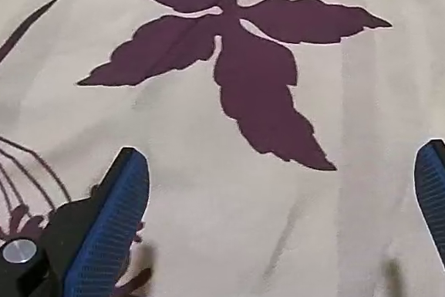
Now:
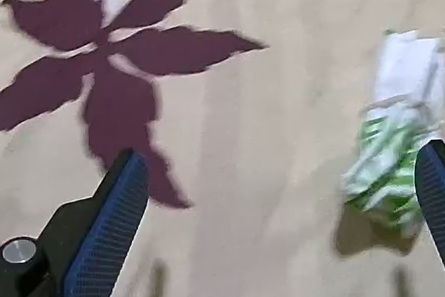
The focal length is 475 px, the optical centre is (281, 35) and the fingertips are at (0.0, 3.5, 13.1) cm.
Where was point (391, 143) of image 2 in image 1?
out of view
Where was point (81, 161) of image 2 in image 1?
[219, 120]
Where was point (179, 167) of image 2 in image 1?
[319, 130]
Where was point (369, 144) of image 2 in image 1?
out of view
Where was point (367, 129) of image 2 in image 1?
out of view
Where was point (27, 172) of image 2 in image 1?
[157, 128]
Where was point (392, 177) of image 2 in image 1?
out of view
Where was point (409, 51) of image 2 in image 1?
out of view
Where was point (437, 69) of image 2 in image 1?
out of view
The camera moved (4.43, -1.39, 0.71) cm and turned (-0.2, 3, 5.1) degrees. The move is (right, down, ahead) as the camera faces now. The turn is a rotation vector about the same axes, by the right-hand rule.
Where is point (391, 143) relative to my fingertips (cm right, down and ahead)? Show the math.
Same point in image 1: out of view, so can't triangulate
Depth ≈ 14.3 cm
Right of the camera ≈ 3.4 cm
Down from the camera ≈ 3.4 cm
From the fingertips = (right, down, depth) - fingertips = (3.4, 3.4, 14.3) - (0.0, 3.5, 13.1) = (3.4, -0.1, 1.2) cm
Between the fingers? maybe
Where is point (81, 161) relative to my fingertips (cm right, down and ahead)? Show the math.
Same point in image 1: (219, 120)
Lens distortion: too large to triangulate
Depth ≈ 15.7 cm
Right of the camera ≈ -7.3 cm
Down from the camera ≈ 4.6 cm
From the fingertips = (right, down, depth) - fingertips = (-7.3, 4.6, 15.7) - (0.0, 3.5, 13.1) = (-7.3, 1.1, 2.6) cm
Between the fingers? no
